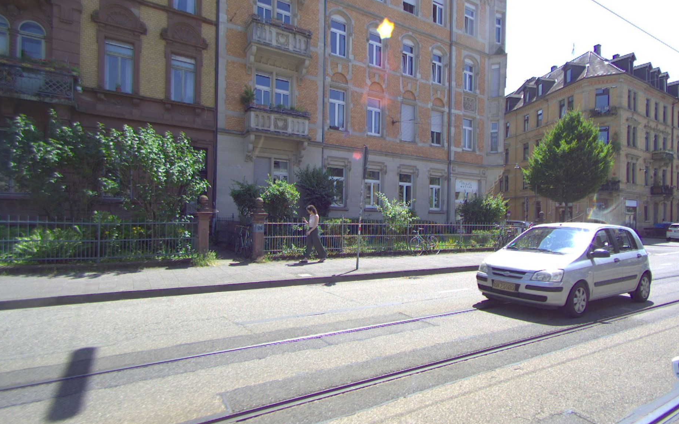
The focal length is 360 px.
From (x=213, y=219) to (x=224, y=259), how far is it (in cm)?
630

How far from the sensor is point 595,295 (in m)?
6.20

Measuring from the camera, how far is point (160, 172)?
995cm

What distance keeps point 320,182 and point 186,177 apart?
312 inches

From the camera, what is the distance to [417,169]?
22.6 m

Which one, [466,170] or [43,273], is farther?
[466,170]

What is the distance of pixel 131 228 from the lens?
9.41 m

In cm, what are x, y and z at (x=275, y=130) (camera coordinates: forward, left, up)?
(1660, 294, 358)

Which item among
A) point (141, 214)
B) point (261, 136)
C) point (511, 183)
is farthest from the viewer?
point (511, 183)

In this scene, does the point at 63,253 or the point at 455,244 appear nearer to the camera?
the point at 63,253

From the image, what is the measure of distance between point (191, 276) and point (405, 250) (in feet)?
27.5

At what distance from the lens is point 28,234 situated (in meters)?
8.47

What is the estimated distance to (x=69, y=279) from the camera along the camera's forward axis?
23.6ft

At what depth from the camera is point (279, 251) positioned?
37.8ft

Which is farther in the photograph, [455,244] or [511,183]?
[511,183]

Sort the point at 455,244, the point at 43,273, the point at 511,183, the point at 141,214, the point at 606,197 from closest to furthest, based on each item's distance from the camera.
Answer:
the point at 43,273
the point at 141,214
the point at 455,244
the point at 606,197
the point at 511,183

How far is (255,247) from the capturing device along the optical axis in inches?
433

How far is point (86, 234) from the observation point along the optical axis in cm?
896

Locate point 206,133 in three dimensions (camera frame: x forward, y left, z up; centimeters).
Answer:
(1605, 590, 333)

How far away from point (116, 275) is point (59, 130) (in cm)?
549

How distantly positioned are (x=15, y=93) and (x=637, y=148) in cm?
5005

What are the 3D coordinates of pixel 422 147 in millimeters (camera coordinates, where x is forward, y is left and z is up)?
(22818, -5189, 3896)

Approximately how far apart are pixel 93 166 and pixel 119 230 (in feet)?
9.30
